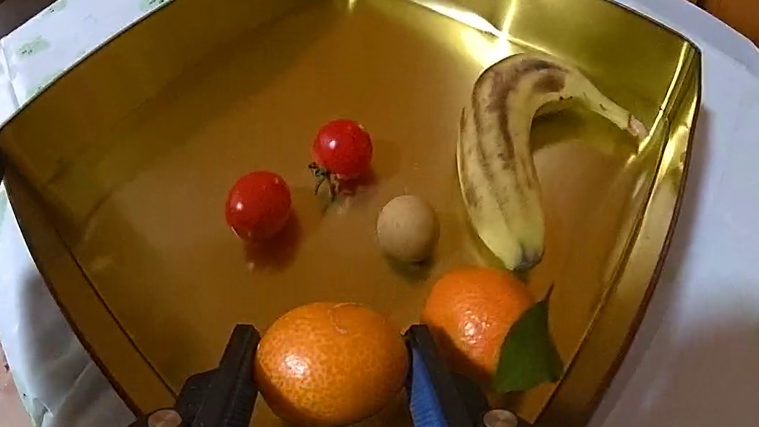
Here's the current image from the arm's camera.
**Question:** To put the small orange at pixel (330, 364) at the small red fruit at pixel (258, 208), which way in the frame must it move? Answer with up or down. Return JSON.
**Answer:** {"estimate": "up"}

**Question:** width of the small red fruit at pixel (258, 208) less than 6 centimetres? Return JSON.
**Answer:** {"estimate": true}

**Question:** If the small orange at pixel (330, 364) is the reference, is the small red fruit at pixel (258, 208) farther from the camera or closer? Return JSON.
**Answer:** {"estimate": "farther"}

**Question:** camera fixed. does the small red fruit at pixel (258, 208) move left or right to get centred horizontally? Return JSON.
**Answer:** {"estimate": "right"}

